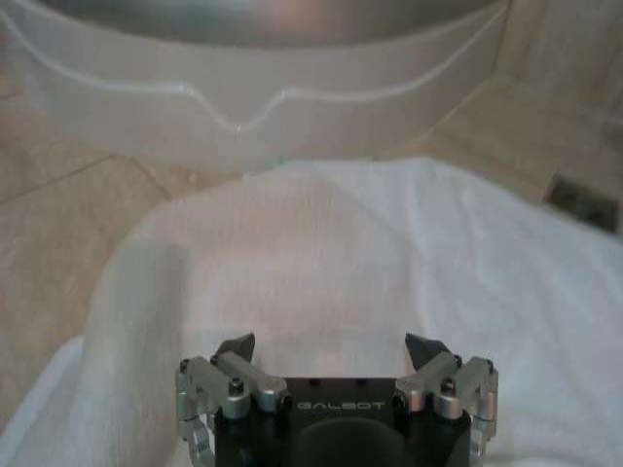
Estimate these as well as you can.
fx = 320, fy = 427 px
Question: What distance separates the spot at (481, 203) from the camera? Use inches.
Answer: Roughly 16.0 inches from the viewpoint.

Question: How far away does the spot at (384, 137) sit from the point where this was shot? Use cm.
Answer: It's about 58.0 centimetres away.

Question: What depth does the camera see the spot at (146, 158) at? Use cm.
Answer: It's roughly 52.4 centimetres from the lens.

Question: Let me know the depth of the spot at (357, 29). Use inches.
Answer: Roughly 19.4 inches from the viewpoint.

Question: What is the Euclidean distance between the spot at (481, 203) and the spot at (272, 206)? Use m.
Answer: Around 0.275 metres.

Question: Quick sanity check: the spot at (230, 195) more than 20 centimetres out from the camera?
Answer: Yes

